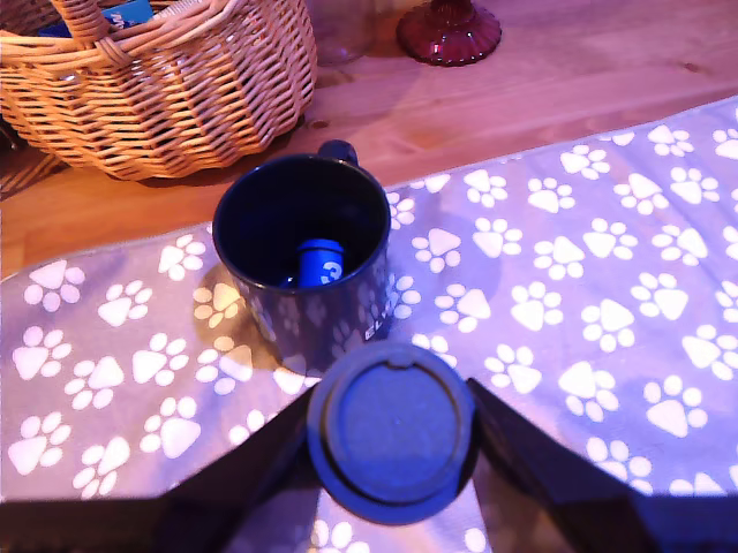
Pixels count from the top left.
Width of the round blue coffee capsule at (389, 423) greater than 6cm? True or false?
false
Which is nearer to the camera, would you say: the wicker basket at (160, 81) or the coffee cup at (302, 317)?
the coffee cup
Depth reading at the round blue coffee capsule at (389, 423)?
10.3cm
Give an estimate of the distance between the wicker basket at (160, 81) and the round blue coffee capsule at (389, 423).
27.1cm
